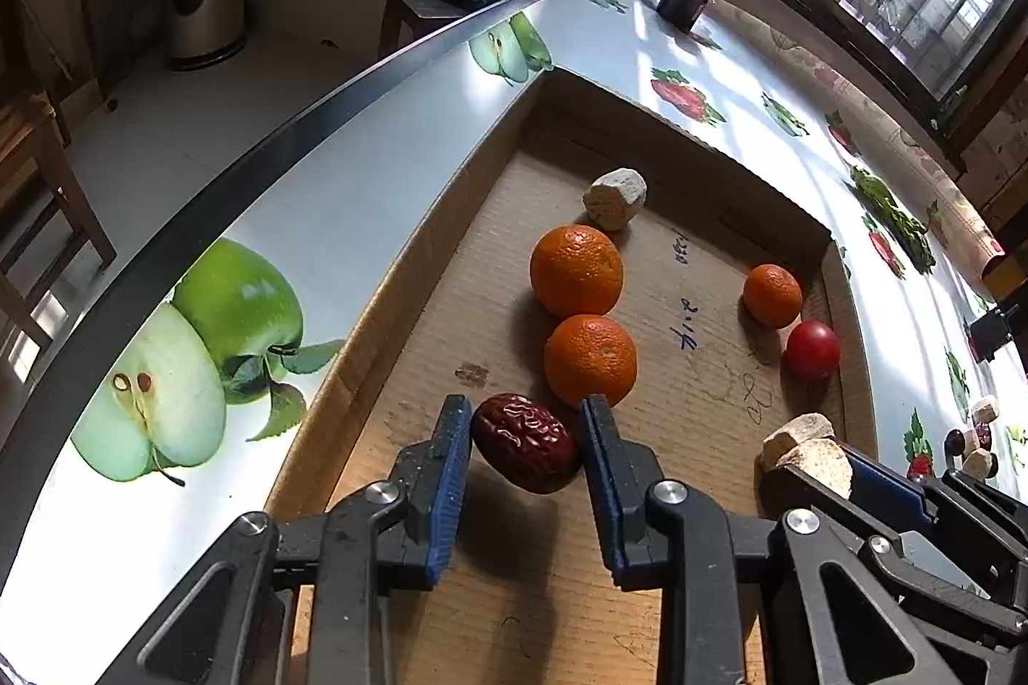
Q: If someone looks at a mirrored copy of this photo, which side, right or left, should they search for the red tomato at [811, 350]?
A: Left
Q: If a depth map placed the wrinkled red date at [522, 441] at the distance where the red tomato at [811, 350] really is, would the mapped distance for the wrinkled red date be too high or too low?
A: Too high
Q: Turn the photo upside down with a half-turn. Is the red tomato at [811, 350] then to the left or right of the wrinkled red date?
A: Left
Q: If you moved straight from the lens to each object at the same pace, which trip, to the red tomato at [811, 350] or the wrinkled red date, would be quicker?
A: The wrinkled red date
